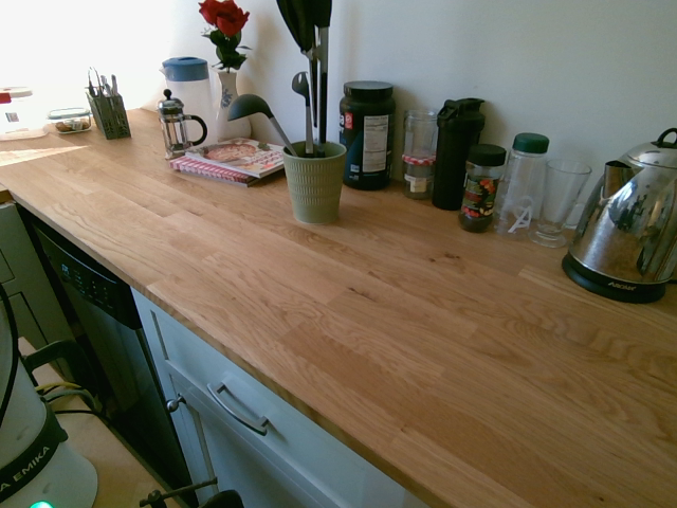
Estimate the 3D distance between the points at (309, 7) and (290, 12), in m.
0.030
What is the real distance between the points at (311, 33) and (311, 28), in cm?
0.8
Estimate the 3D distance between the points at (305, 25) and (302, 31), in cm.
1.2
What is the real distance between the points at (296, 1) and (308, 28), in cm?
4.5
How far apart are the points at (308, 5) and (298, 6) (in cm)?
1.7
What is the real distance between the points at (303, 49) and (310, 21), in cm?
4.5
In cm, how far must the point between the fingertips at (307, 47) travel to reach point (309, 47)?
1.1
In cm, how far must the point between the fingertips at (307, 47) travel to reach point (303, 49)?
1.1
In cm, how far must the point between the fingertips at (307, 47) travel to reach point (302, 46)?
1.4
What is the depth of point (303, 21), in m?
0.653
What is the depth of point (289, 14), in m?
0.656
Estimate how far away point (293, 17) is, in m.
0.656
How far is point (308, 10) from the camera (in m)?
0.648
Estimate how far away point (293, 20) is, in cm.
66.1
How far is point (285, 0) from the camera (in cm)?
64.0
